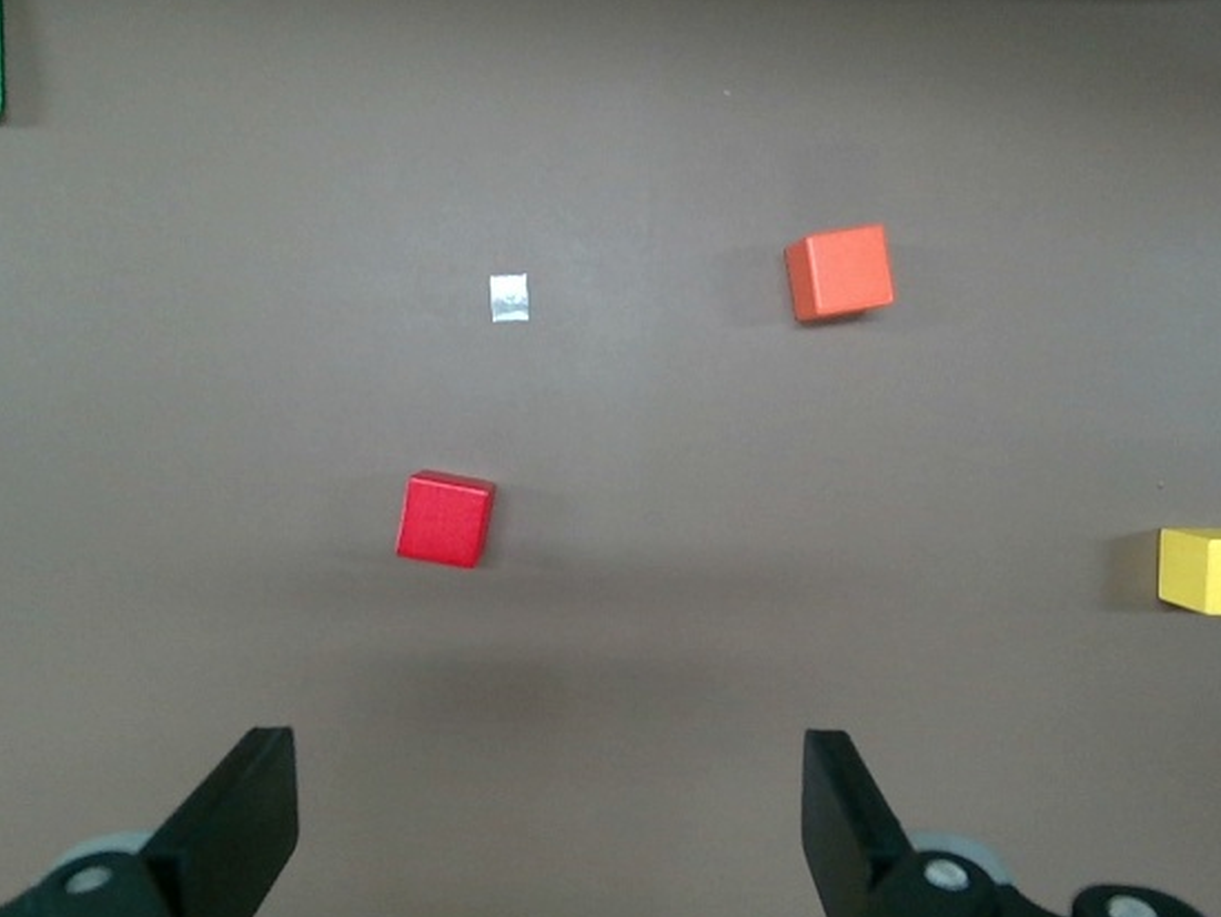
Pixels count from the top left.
Someone told to hand over the right one of the orange cube at (838, 269) and the small white tag at (507, 287), as seen in this photo, gives the orange cube at (838, 269). Was that wrong?
[A] yes
[B] no
[B]
Would a gripper moving from the small white tag at (507, 287) to the orange cube at (838, 269) need to go rightward in the frame?
[A] yes
[B] no
[A]
If rows were numbered upward starting from the bottom edge, which of the small white tag at (507, 287) or the red block at (449, 505) would be in a higher-numbered row?
[A] the red block
[B] the small white tag
[B]
